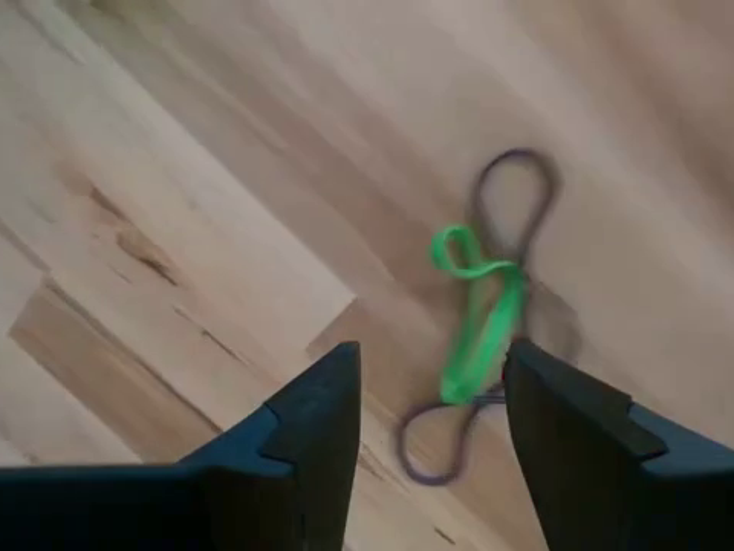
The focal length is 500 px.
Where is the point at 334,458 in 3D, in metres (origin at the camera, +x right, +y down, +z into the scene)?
(-0.005, 0.027, 0.074)

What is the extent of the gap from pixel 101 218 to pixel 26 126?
0.05 meters

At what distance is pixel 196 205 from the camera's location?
193mm

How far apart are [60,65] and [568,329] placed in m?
0.21

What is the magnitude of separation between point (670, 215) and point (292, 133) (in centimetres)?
12.9

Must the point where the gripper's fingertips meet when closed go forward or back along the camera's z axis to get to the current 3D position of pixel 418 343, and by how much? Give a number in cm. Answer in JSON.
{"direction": "forward", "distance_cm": 7.6}

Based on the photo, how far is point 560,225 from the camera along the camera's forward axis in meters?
0.16

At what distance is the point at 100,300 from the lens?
21.5cm

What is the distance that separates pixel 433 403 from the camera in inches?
7.44

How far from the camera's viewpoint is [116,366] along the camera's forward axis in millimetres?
221

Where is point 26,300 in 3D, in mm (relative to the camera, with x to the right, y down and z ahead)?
(-149, 11, 225)

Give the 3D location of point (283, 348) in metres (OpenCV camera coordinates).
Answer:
(-0.033, 0.029, 0.199)

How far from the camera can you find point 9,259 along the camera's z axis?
221 millimetres

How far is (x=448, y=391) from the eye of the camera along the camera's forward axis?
0.600 feet

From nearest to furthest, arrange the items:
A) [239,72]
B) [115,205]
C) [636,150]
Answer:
[636,150]
[239,72]
[115,205]

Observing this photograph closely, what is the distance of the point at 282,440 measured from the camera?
0.06 metres

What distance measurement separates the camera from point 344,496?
8.4 centimetres

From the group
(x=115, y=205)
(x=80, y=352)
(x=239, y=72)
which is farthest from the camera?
(x=80, y=352)

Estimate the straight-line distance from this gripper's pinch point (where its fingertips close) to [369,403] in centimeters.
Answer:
9.4

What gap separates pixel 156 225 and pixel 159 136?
3.4cm

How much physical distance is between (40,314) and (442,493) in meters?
0.19

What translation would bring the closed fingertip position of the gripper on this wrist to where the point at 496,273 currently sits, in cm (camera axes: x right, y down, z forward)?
(2.9, -1.9, 6.2)

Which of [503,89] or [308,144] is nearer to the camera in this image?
[503,89]

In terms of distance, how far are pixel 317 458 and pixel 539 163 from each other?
0.13 metres

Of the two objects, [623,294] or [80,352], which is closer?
[623,294]

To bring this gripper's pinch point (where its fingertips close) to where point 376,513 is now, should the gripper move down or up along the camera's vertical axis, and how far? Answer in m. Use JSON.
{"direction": "down", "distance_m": 0.081}

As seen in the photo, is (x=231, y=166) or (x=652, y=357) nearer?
(x=652, y=357)
